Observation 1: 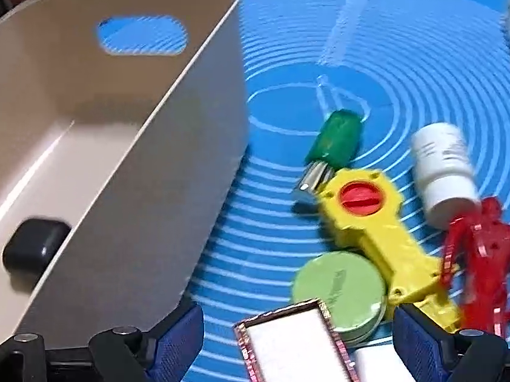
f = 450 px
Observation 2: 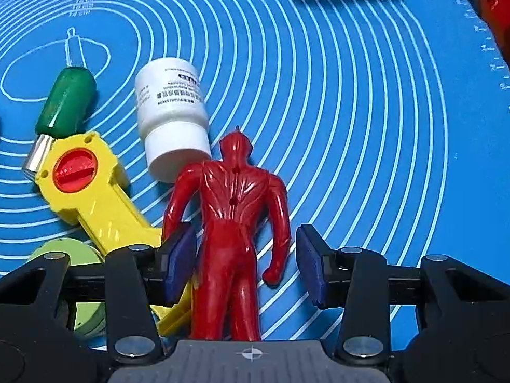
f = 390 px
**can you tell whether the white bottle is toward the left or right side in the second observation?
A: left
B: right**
A

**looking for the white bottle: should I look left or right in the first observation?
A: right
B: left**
A

